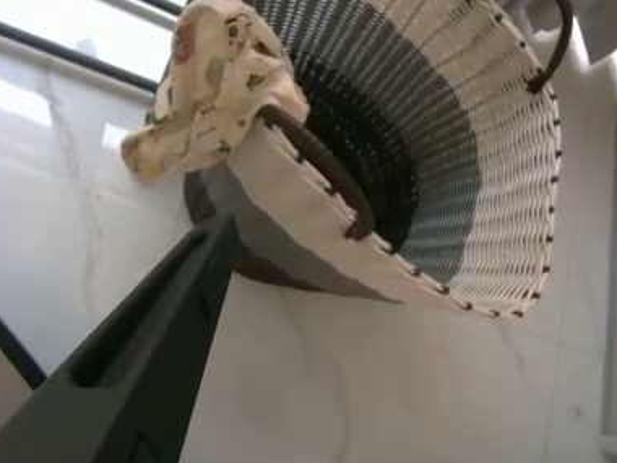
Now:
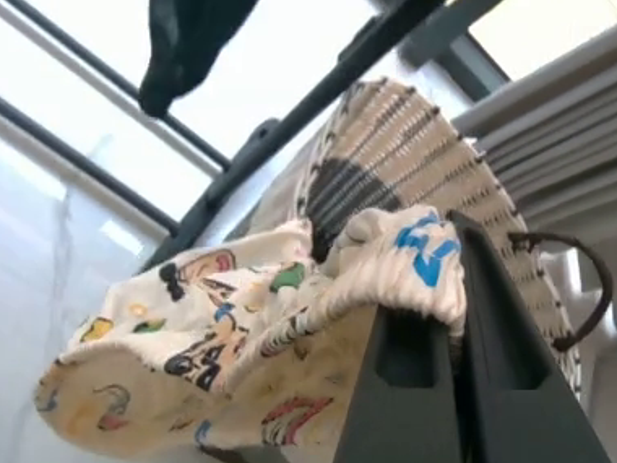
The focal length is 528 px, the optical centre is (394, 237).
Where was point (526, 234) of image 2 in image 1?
out of view
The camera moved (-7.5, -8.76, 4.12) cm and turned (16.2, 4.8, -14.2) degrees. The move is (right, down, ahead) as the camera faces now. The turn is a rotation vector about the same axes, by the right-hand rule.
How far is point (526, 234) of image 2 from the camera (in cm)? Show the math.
Same point in image 1: out of view, so can't triangulate
Depth by eye ≈ 70.4 cm
